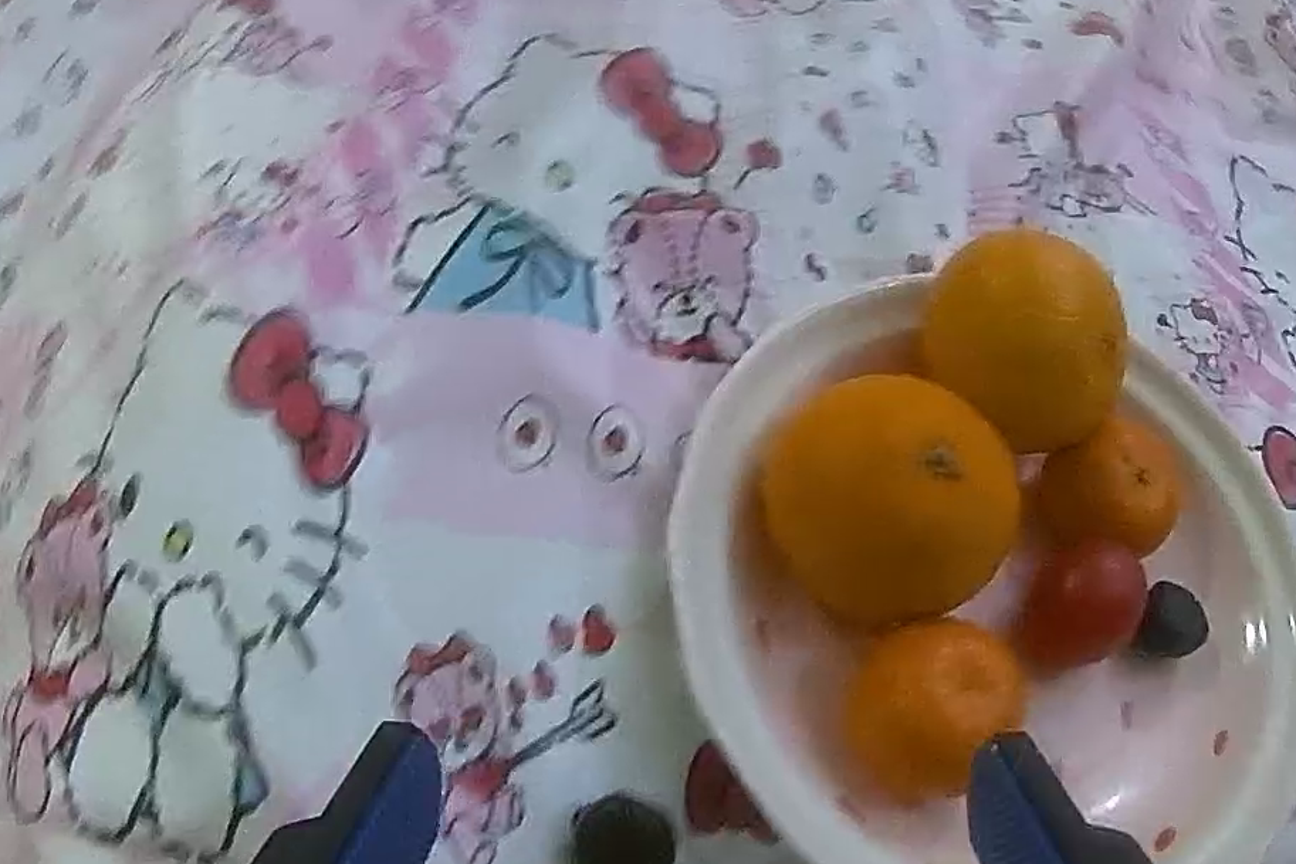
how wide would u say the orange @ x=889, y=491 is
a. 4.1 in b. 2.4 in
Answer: b.
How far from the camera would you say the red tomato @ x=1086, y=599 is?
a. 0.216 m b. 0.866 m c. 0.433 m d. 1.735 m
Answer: a.
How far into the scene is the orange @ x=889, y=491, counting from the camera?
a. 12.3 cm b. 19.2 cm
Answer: b.
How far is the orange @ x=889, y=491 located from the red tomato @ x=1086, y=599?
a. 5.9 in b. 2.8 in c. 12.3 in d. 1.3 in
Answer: b.
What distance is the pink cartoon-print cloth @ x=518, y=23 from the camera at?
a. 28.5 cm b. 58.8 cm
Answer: a.
